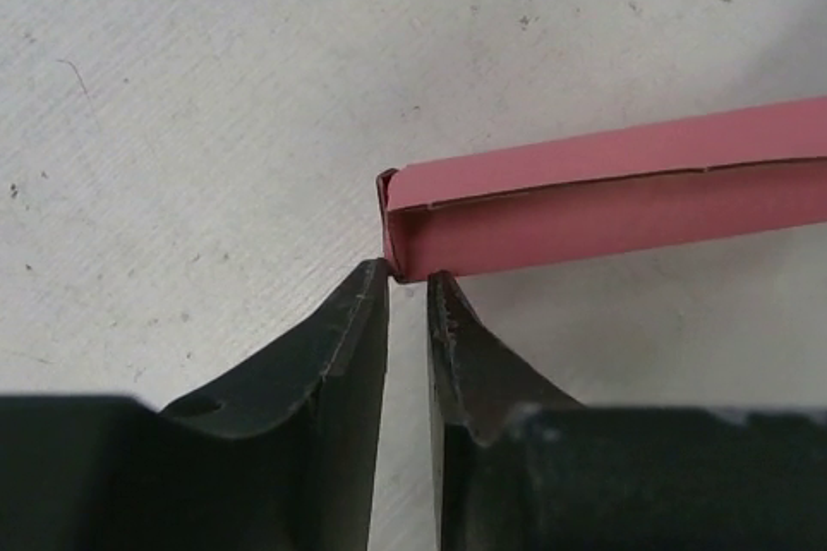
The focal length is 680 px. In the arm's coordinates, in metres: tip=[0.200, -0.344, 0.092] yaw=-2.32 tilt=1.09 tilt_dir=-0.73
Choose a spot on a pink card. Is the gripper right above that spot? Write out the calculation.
Pink card: at (819, 158)
Spot straight below the gripper: (408, 285)
Gap right in the image ~ 0.084 m
Gap up in the image ~ 0.025 m
Image right, in the arm's axes = (cos(yaw), sin(yaw)) = (cos(-2.32), sin(-2.32)) = (-0.681, -0.732)
Image up, in the arm's axes = (-sin(yaw), cos(yaw)) = (0.732, -0.681)
Move = gap right * image right + gap up * image up = 0.084 * (-0.681, -0.732) + 0.025 * (0.732, -0.681) = (-0.039, -0.079) m
Goal = tip + move = (0.200, -0.344) + (-0.039, -0.079) = (0.161, -0.423) m
Length of the move = sqrt((-0.039)**2 + (-0.079)**2) = 0.088 m
Lined up (within 0.02 m)? 0.088 >= 0.02, so no
